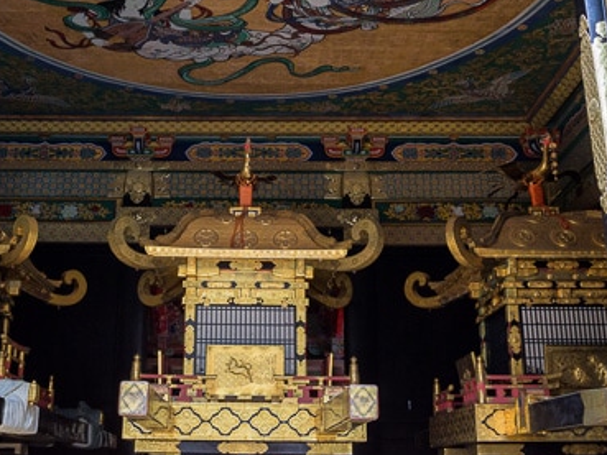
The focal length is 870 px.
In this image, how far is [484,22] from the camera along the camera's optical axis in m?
7.27

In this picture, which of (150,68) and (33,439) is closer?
(33,439)

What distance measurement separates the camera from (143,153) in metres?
9.12

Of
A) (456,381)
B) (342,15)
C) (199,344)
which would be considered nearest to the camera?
(199,344)

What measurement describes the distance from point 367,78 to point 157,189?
8.20ft

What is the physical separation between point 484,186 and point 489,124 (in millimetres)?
662

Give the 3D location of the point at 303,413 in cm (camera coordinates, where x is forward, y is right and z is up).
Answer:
(549, -1, -115)

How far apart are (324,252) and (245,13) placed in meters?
2.21

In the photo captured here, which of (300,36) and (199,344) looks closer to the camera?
(199,344)

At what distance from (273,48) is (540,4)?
2259mm

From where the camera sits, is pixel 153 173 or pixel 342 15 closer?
pixel 342 15

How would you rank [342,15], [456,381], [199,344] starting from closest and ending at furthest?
[199,344] < [342,15] < [456,381]

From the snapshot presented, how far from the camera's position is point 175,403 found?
17.8ft

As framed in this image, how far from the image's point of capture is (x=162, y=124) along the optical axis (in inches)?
359

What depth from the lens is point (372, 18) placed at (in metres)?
7.14

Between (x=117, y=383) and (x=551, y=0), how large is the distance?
5.40m

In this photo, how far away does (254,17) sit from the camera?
23.2ft

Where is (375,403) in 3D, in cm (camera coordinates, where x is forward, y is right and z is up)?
(439, 35, -87)

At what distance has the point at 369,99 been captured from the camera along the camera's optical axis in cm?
870

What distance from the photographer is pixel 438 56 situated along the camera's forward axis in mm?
7883

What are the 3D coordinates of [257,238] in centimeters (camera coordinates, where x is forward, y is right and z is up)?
(626, -34, -8)

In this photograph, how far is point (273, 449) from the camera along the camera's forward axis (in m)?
5.46

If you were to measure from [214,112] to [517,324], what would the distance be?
400 cm
